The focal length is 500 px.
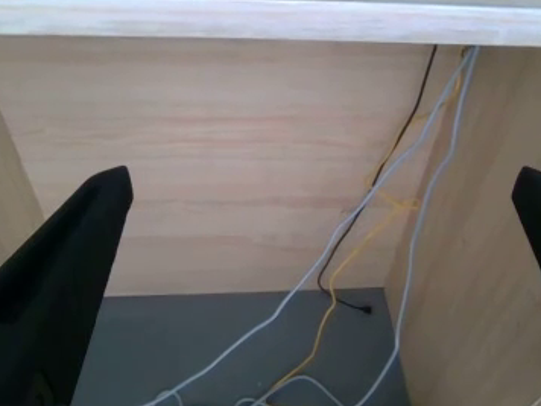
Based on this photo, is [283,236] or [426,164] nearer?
[426,164]

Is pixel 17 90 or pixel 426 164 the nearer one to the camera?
pixel 17 90

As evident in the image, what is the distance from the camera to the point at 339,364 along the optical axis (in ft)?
3.443

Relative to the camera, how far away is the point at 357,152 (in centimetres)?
87.4

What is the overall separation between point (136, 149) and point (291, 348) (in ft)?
1.759

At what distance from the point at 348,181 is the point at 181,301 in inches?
19.01

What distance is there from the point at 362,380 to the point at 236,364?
0.874ft

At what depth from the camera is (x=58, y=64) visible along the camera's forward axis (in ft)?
2.353

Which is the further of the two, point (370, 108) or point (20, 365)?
point (370, 108)

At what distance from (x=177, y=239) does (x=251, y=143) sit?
282mm

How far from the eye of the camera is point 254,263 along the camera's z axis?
3.545ft

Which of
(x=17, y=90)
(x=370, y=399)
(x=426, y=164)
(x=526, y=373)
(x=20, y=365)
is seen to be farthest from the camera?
(x=370, y=399)

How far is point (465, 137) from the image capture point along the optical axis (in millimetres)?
756

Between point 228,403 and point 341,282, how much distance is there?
359 mm

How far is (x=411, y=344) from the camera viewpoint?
1009mm

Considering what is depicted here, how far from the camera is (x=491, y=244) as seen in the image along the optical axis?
700 millimetres

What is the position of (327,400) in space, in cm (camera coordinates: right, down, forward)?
(11.6, 40.3, 100.3)

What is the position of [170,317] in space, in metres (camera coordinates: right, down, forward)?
(-0.220, 0.255, 1.111)

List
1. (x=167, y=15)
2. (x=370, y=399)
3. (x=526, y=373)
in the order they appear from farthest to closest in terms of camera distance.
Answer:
(x=370, y=399) > (x=526, y=373) > (x=167, y=15)

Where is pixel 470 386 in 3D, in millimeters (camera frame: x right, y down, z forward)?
(316, 292, 770)

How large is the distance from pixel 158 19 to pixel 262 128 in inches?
24.18

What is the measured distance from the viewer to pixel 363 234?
3.376 ft

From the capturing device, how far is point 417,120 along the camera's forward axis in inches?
32.03
